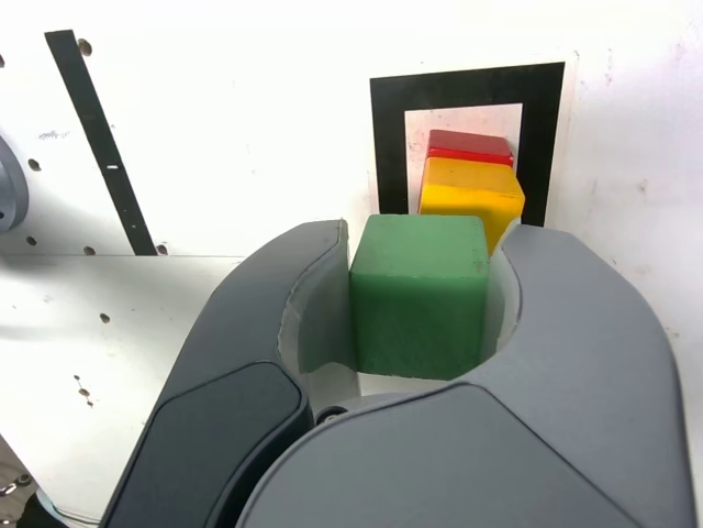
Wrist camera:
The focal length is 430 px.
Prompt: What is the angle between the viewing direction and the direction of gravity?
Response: approx. 32°

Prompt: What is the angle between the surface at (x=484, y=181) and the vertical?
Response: approx. 0°

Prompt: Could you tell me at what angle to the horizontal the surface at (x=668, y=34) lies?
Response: approx. 0°

